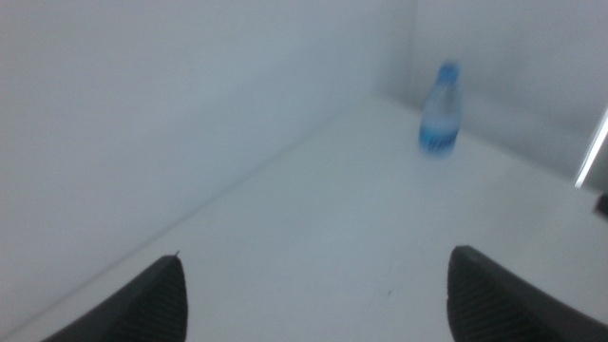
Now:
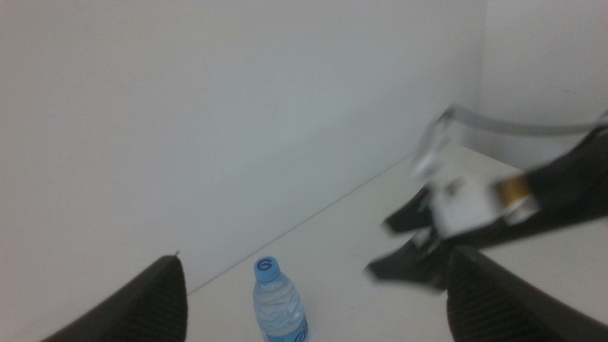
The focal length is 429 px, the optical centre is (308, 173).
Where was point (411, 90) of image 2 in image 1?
[343, 46]
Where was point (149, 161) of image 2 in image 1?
[35, 124]
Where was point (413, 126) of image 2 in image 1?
[345, 85]
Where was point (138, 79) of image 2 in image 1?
[11, 21]
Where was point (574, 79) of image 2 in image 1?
[503, 37]
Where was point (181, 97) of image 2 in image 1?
[71, 45]
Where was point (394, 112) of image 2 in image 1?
[325, 69]
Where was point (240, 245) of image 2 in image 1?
[158, 216]
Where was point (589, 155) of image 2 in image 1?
moved
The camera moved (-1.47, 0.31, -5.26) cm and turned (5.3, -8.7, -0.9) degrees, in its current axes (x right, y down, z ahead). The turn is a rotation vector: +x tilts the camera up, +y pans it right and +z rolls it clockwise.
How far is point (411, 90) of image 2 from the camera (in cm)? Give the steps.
In image 1: (343, 46)
Lens distortion: small
Corrected for the turn = (343, 46) rotated by (-5.3, 8.7, 0.9) degrees = (410, 87)
Disparity in y = 87 - 90 = -3 px, too small to triangulate
Depth ~ 83.4 cm
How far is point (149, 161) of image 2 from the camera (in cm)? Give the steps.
In image 1: (35, 124)
Lens distortion: small
Corrected for the turn = (35, 124) rotated by (-5.3, 8.7, 0.9) degrees = (121, 163)
Disparity in x = 121 - 149 = -28 px
Pixels from centre = 121 - 308 = -187 px
Depth = (focal length * move right - pixels from centre * move ahead) / disparity = (429 * (-1.47) - (-187) * (-5.26)) / (-28) = (-630.63 - 983.62) / (-28) = -1614.25 / (-28) = 57.7 cm
